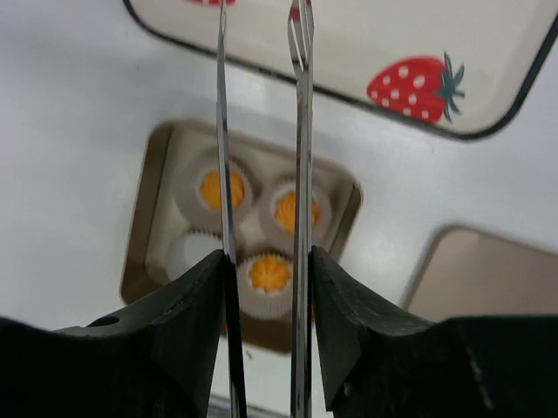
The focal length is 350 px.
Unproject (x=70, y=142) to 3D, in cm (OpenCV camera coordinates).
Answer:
(-20.8, -6.8, 33.7)

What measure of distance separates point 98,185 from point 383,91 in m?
0.292

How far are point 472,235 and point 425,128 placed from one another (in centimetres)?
11.9

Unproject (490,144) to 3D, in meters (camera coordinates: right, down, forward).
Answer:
(0.194, -0.062, 0.316)

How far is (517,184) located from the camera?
0.325 metres

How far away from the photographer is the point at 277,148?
328 mm

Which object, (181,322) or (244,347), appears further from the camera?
(244,347)

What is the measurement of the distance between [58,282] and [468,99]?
0.461 metres

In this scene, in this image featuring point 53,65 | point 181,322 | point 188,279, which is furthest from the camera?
point 53,65

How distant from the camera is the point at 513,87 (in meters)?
0.296

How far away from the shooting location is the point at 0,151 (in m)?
0.342

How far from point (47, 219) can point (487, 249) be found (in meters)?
0.456

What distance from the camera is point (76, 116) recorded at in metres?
0.329

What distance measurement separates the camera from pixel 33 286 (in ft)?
1.265

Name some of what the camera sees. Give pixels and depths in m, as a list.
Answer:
- square tan box [146, 226]: 0.343 m

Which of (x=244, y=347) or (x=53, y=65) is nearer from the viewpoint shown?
(x=53, y=65)

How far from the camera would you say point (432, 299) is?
14.18 inches

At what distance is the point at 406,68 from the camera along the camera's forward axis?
0.300m
